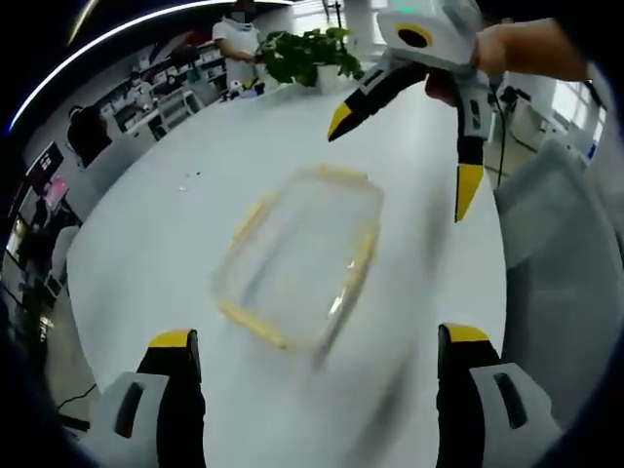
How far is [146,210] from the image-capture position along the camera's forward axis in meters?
0.35

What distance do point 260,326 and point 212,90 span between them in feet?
8.92

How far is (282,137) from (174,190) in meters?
0.28

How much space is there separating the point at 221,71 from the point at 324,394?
215.63 inches

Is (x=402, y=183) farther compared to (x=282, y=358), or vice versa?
(x=402, y=183)

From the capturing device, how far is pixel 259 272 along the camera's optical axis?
239mm

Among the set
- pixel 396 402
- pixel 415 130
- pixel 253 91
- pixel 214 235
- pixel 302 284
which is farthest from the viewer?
pixel 253 91

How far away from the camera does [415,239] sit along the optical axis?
24.2 cm

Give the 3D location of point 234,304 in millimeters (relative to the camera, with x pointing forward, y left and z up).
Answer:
(215, 94, -80)

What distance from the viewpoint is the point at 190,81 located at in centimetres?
246.0

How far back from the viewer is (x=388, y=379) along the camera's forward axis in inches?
6.02

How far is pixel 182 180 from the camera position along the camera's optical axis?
39.2 centimetres

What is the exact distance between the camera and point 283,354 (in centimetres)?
18.0

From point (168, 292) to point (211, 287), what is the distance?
7.9 cm

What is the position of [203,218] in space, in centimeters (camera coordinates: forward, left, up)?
(30.5, 18.8, 2.7)

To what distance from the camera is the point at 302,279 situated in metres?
0.23

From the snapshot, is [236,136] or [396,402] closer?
[396,402]
